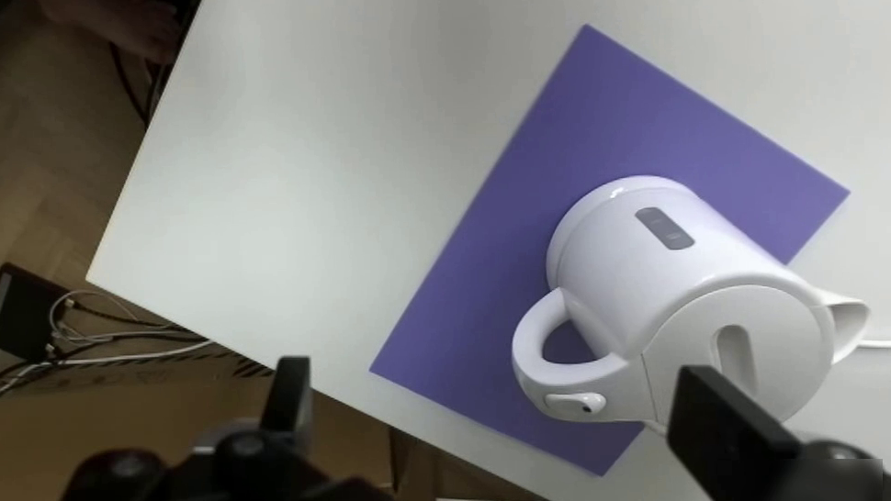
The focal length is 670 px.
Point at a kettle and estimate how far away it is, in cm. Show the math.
Location: (626, 270)
Edges: (546, 256), (792, 415)
Size in the image = √((792 - 546)² + (415 - 256)²) = 293 px
Physical size ≈ 20.7 cm
Depth = focal length × physical size / size in the image = 670 × 20.7 / 293 = 47.3 cm
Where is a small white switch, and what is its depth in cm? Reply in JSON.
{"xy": [575, 404], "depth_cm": 41.6}
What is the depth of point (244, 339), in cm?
59.4
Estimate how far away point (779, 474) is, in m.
0.109
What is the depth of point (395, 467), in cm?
104.0
